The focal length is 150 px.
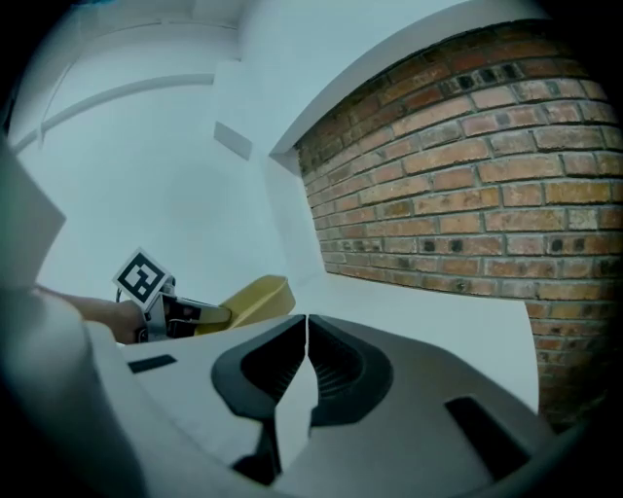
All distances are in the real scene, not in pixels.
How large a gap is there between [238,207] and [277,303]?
0.632 metres

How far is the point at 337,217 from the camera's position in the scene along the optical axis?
612 millimetres

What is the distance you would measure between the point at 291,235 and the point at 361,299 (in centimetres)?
41.8

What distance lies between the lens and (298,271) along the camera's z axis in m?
0.718

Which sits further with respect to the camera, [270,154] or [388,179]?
[270,154]

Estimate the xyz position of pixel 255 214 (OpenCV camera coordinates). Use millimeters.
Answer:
(-280, -170, 715)

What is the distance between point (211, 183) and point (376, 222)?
0.750 metres

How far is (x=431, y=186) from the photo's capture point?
30.9cm

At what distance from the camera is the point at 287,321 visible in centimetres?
9.5

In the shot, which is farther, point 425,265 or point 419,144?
point 425,265

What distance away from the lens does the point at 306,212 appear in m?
0.731

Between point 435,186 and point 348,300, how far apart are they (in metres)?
0.438

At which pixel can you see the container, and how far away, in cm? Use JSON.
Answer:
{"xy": [256, 297], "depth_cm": 27.7}

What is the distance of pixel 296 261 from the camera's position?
0.712 meters

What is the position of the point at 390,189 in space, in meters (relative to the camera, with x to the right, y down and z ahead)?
(0.247, -0.180, 0.402)

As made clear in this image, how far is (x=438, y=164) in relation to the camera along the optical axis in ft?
0.905

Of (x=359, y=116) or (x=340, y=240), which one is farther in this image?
(x=340, y=240)

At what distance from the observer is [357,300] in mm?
475
